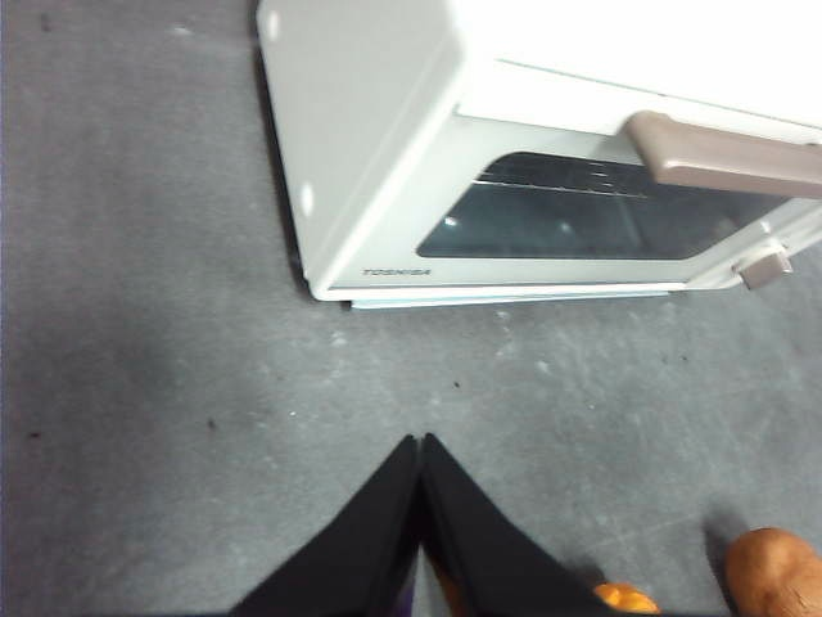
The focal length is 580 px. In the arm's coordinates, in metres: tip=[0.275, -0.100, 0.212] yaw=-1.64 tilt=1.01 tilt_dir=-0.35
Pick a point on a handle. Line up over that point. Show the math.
Handle: at (689, 154)
Where the gripper would land: (256, 588)
Error right in the picture: about 0.104 m
Error up in the picture: about 0.124 m
Picture right, in the arm's axes = (cos(yaw), sin(yaw)) = (cos(-1.64), sin(-1.64)) = (-0.069, -0.998)
Picture up, in the arm's axes = (-sin(yaw), cos(yaw)) = (0.998, -0.069)
Move = error right * picture right + error up * picture up = 0.104 * (-0.069, -0.998) + 0.124 * (0.998, -0.069) = (0.117, -0.112) m
New position = tip + move = (0.275, -0.100) + (0.117, -0.112) = (0.392, -0.212) m
Length of the move = sqrt(0.117^2 + (-0.112)^2) = 0.162 m
Lined up before moving (within 0.02 m)? 0.162 >= 0.02, so no
